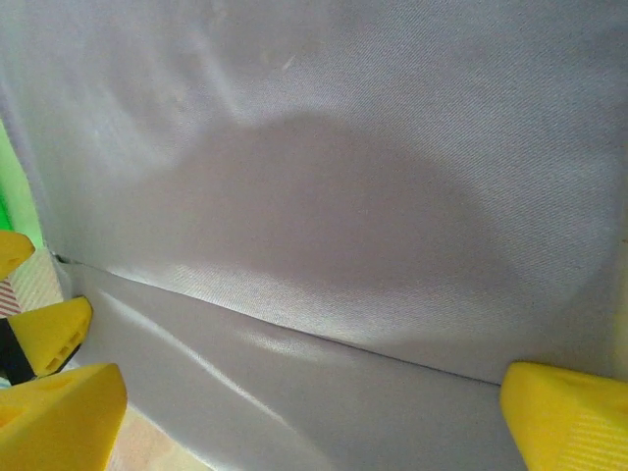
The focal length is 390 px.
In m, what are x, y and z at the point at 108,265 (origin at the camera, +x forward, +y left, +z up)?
(0.261, 0.137, -0.019)

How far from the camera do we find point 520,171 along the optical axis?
3.16 inches

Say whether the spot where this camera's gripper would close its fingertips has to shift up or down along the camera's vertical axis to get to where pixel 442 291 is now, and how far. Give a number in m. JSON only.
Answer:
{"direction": "up", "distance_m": 0.021}

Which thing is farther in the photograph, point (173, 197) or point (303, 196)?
point (173, 197)

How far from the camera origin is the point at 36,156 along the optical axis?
30.4 cm

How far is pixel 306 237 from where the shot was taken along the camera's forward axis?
0.13 meters

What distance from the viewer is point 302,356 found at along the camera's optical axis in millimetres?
144

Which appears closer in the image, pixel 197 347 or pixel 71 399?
pixel 71 399

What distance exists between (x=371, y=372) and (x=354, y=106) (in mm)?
82

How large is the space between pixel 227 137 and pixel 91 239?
0.18m

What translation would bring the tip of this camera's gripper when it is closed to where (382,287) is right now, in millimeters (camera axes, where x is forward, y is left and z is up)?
(20, -20, 20)

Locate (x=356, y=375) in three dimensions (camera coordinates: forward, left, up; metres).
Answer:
(0.129, -0.016, -0.047)

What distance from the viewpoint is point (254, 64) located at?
12.2cm

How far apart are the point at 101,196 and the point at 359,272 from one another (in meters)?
0.19

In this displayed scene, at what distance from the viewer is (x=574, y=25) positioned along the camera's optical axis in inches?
2.70

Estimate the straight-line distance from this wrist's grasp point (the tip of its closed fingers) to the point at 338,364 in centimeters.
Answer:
4.3

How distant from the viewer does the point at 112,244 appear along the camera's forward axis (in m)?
0.24

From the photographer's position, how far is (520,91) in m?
0.08

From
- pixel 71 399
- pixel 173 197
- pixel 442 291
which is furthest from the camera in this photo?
pixel 173 197

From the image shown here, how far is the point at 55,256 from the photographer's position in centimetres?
34.9

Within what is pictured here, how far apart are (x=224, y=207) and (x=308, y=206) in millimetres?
46

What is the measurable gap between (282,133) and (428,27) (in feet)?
0.17

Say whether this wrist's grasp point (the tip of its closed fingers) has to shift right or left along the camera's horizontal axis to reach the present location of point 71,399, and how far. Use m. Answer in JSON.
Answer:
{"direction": "left", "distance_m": 0.048}

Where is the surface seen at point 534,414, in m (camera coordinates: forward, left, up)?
(0.084, -0.049, -0.039)

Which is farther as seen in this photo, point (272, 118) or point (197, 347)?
point (197, 347)

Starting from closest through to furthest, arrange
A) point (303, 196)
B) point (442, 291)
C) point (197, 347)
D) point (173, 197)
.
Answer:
point (442, 291)
point (303, 196)
point (173, 197)
point (197, 347)
